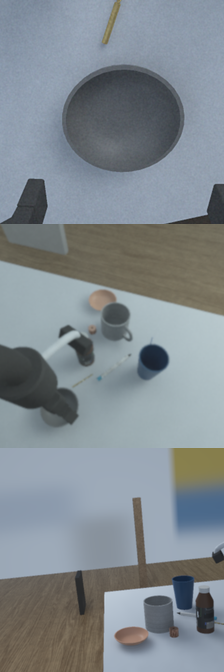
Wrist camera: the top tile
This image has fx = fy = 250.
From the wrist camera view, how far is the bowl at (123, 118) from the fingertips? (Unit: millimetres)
100
